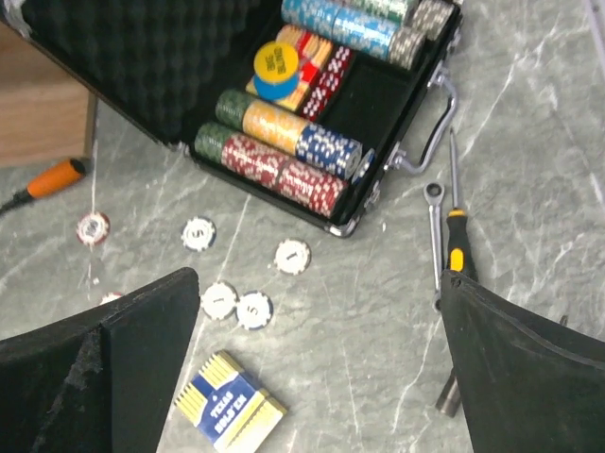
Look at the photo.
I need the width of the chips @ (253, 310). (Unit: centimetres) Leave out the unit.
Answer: 3.9
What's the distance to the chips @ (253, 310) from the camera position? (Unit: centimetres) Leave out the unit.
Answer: 43.0
